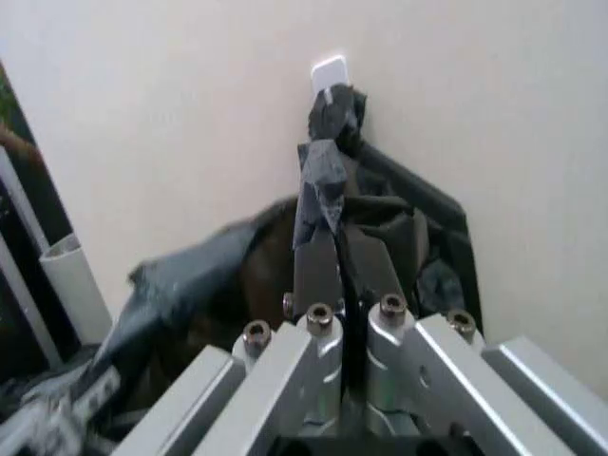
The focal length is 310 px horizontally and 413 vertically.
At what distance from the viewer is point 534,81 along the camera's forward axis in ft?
0.983

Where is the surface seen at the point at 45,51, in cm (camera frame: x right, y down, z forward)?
(-42.9, -22.3, 51.5)

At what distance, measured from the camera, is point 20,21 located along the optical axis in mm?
516

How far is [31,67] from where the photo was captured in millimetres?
532

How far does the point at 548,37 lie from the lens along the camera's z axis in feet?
0.936

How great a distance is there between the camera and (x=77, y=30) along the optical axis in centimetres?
48.3

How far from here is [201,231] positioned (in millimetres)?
538

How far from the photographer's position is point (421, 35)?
0.324m

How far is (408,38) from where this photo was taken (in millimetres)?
330

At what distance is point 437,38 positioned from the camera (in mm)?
320
